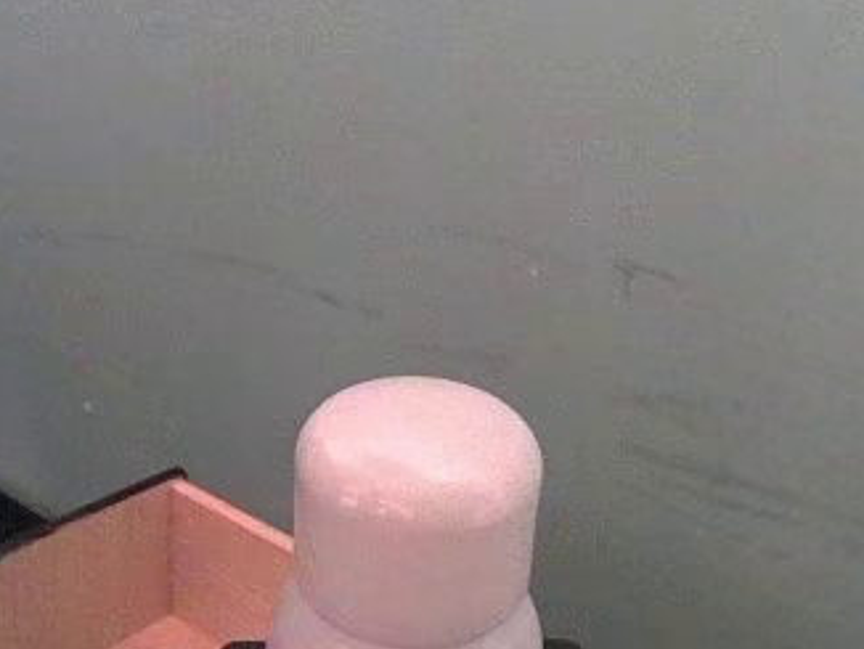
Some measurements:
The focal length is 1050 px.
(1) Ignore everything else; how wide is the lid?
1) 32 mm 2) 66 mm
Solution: 1
